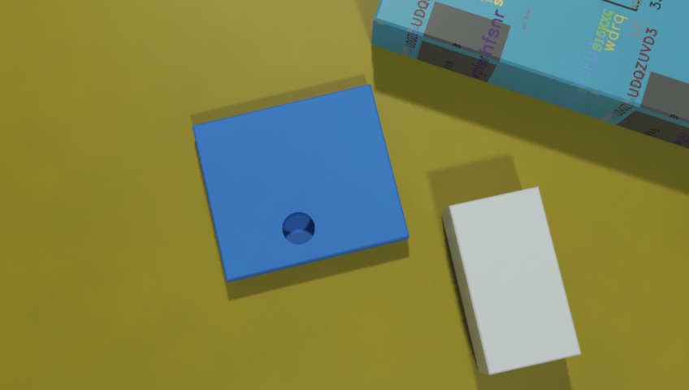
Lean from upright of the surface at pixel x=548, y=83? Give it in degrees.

About 0°.

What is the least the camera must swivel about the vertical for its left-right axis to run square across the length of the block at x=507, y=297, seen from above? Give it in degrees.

About 13°.

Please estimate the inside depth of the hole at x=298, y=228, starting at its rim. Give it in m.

About 0.007 m.

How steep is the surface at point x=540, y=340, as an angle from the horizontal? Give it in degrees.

About 0°.

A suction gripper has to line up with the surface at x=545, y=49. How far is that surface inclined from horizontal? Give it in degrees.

About 0°.

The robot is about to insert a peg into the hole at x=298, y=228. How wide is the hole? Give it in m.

About 0.011 m.

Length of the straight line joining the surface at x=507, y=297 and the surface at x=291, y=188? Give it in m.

About 0.077 m.

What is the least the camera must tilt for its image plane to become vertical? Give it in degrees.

About 81°.

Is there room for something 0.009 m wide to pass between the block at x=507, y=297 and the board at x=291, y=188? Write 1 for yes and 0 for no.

1

